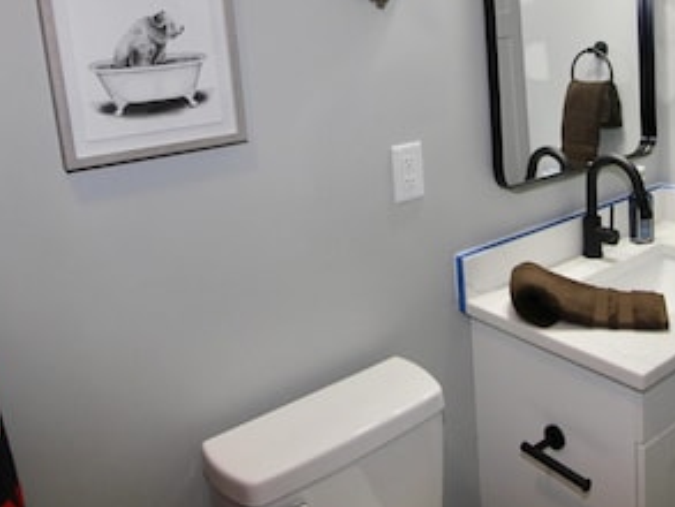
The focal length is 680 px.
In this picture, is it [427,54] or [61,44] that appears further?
[427,54]

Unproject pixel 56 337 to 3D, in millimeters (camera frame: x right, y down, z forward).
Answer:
(-437, 126, 1162)

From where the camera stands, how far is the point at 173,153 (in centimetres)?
118

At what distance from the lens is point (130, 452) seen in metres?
1.26

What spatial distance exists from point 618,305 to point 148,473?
952 millimetres

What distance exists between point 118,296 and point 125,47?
41 cm

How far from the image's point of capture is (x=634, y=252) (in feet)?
5.69

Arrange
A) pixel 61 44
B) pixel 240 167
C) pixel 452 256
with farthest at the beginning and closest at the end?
pixel 452 256, pixel 240 167, pixel 61 44

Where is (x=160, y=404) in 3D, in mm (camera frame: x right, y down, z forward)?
(-301, 256, 1271)

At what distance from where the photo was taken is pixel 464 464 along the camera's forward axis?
66.5 inches

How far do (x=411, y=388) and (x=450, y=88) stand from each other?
64cm

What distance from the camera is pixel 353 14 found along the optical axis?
1295 mm

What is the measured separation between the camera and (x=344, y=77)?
4.31ft

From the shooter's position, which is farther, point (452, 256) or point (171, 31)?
point (452, 256)

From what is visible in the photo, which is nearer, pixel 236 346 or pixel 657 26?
pixel 236 346

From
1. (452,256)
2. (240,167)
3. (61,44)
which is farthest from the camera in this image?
(452,256)

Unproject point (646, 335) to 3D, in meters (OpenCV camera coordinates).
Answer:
(0.62, 0.16, 1.30)

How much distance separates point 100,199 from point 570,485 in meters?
1.08

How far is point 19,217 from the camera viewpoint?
3.60 ft

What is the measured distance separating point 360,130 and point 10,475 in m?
0.80

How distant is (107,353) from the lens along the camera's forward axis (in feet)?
3.96

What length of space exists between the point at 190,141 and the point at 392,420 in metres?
0.62

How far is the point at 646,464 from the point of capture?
1246mm
